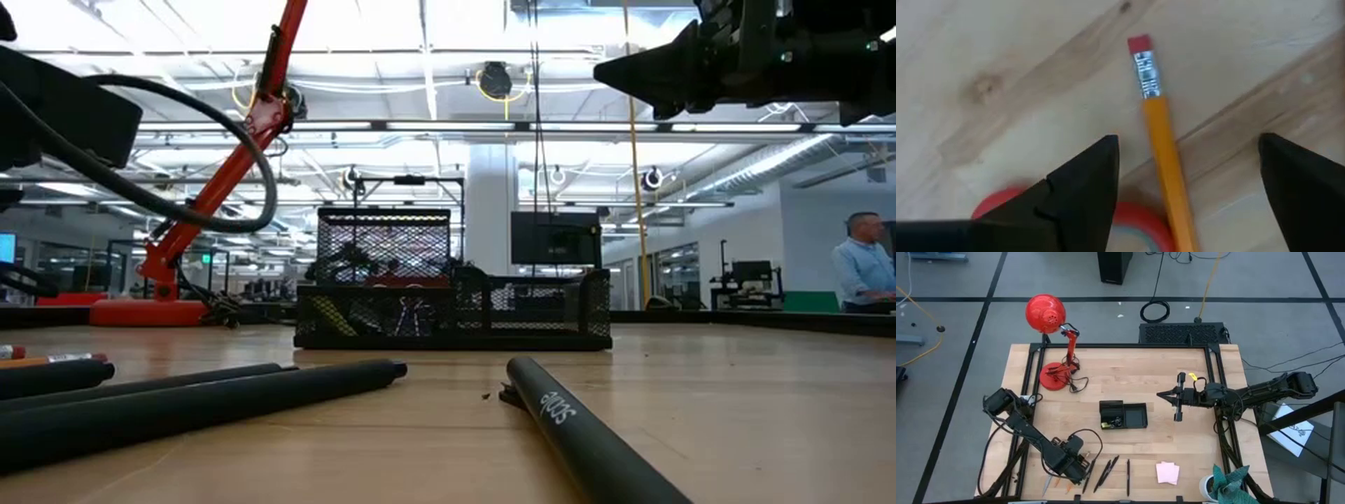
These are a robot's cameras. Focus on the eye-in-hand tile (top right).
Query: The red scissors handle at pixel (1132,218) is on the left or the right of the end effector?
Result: left
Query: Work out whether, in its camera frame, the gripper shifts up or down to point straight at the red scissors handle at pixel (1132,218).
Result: down
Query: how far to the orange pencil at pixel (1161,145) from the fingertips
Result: 0.3 in
